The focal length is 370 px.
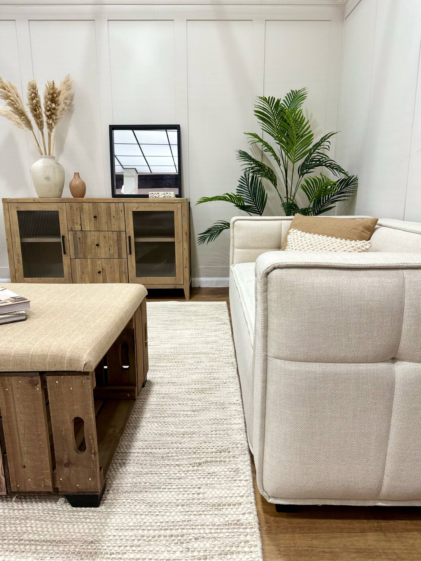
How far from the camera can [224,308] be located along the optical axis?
2629 millimetres

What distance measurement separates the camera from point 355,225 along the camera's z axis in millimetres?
1638

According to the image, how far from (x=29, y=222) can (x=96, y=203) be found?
0.56 m

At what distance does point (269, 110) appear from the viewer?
9.13 feet

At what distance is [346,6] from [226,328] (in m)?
2.60

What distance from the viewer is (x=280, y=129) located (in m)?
2.53

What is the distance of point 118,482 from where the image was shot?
1.03 metres

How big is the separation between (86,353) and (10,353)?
175 mm

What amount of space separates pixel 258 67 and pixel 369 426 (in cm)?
294

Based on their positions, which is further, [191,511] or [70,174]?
[70,174]

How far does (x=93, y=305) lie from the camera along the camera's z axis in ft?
3.98

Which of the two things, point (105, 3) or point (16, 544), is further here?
point (105, 3)

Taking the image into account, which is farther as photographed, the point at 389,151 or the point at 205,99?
the point at 205,99

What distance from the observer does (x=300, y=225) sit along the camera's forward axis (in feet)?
6.12

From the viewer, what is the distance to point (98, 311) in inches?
45.3

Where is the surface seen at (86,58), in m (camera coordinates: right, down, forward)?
(-1.00, -1.79, 2.97)

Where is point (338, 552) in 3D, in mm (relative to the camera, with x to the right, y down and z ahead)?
(285, 606, 822)

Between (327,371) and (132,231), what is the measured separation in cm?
222

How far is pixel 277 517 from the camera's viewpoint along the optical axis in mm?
917

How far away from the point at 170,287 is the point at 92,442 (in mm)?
1986

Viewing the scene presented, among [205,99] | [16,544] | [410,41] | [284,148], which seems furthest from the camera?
[205,99]

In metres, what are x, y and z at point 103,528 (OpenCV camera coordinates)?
(-0.26, 0.59, 0.88)

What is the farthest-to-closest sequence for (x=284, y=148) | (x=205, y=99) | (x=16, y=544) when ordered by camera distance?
1. (x=205, y=99)
2. (x=284, y=148)
3. (x=16, y=544)
